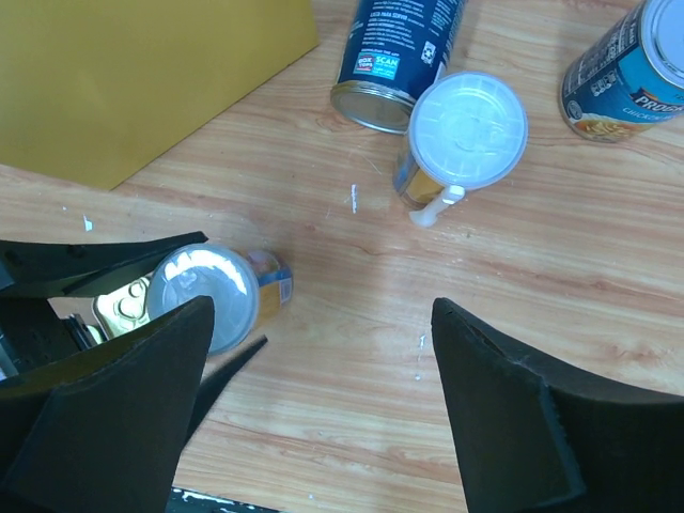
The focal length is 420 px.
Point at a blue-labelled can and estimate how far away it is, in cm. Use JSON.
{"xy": [401, 48], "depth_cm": 29.4}
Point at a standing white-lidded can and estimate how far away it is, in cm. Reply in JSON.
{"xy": [467, 128], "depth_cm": 23.4}
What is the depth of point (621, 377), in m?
0.364
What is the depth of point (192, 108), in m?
0.346
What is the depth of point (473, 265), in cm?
37.2
